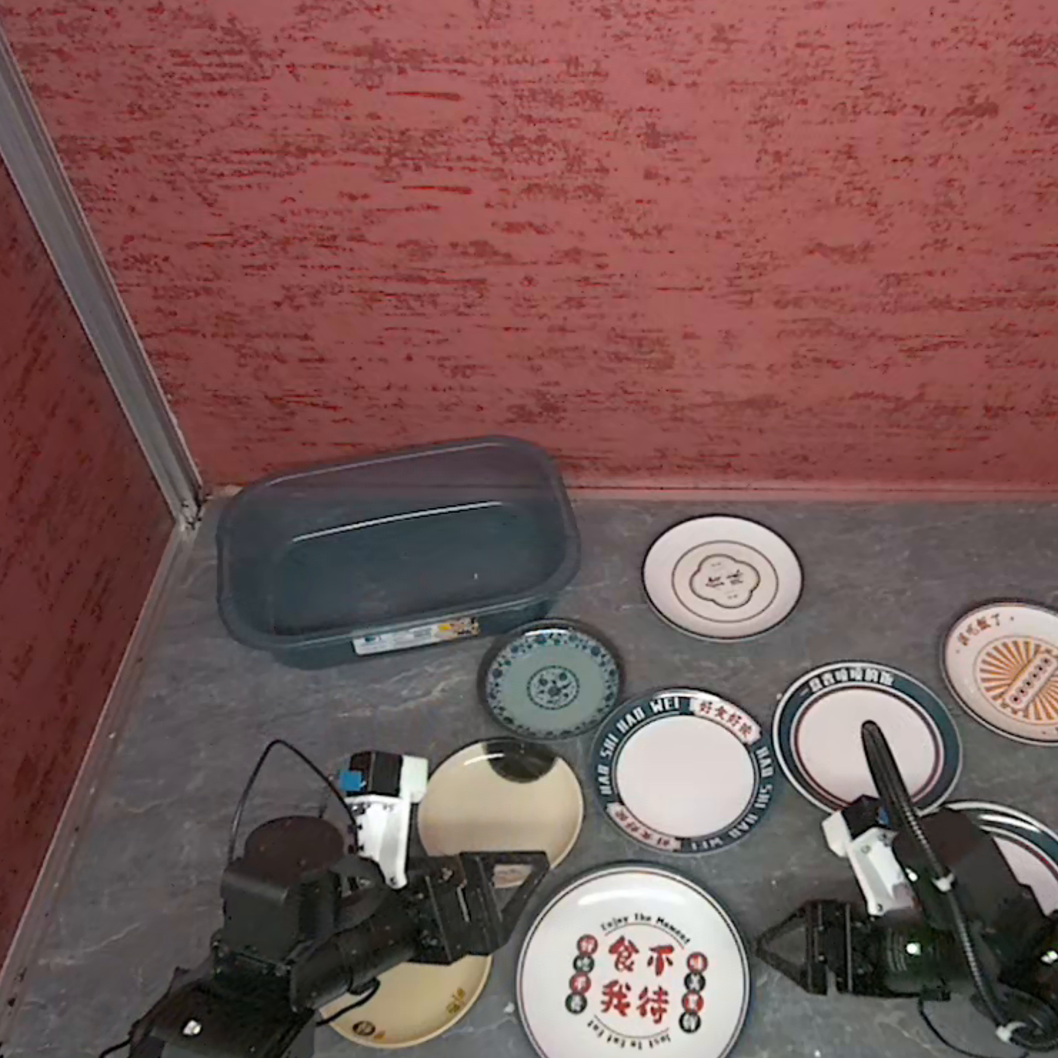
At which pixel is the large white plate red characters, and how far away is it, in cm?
(631, 983), 86.9 cm
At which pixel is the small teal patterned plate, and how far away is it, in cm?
(548, 678), 107.5 cm
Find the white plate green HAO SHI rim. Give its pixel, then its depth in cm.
(676, 771), 100.4 cm
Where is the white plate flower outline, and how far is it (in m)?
(723, 577), 1.162 m
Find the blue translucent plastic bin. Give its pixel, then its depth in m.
(317, 561), 1.184 m
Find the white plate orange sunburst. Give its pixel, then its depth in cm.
(1034, 671), 108.4 cm
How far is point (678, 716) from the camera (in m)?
1.039
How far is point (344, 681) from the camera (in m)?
1.073
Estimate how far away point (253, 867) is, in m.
0.597
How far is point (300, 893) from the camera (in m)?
0.599
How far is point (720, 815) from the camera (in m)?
0.965
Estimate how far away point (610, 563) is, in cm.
118.1
